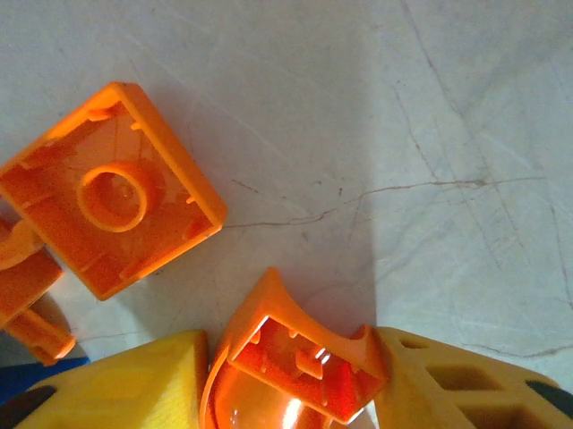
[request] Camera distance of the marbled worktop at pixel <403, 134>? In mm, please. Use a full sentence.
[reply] In camera coordinates, the marbled worktop at pixel <403, 134> has a depth of 75 mm.
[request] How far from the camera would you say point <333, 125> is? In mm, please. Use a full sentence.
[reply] The depth at point <333, 125> is 74 mm.
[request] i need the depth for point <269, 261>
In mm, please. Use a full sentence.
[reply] The picture puts point <269, 261> at a depth of 85 mm.
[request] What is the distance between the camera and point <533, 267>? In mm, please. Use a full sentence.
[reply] The camera sees point <533, 267> at a depth of 85 mm.
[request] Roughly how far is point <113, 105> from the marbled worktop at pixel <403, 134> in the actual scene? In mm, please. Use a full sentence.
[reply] The Euclidean distance from point <113, 105> to the marbled worktop at pixel <403, 134> measures 58 mm.
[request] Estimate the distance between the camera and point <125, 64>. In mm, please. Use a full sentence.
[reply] Looking through the camera, point <125, 64> is about 70 mm away.
